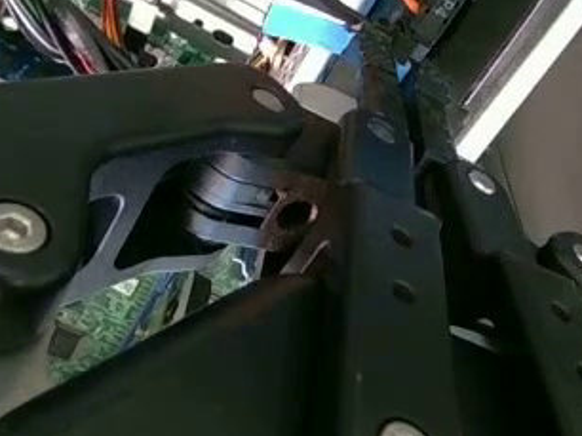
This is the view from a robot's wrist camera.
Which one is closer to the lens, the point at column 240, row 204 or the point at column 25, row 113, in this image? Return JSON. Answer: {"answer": "point at column 25, row 113"}
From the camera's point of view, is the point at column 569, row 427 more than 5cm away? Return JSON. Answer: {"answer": true}
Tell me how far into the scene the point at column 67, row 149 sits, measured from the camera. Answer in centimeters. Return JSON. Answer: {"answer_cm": 8.5}
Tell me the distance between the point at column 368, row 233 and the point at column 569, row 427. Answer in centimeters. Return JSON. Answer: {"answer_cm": 3.0}
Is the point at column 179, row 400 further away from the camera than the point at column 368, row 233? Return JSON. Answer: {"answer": false}
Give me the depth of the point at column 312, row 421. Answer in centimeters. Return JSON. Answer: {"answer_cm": 7.2}
